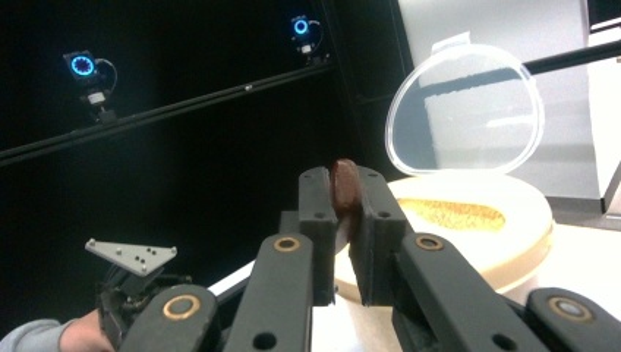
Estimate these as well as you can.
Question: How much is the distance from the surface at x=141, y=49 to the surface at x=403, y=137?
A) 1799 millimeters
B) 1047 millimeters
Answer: B

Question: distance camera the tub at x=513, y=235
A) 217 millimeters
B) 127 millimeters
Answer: A

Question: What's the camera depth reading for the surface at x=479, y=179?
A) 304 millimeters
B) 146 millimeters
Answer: A

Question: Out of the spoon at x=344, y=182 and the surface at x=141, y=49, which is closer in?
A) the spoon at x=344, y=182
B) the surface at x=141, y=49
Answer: A

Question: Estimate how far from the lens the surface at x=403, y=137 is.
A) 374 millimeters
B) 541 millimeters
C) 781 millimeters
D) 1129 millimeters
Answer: A

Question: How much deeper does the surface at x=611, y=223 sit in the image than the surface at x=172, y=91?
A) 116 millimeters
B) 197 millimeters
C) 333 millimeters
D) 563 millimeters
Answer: C

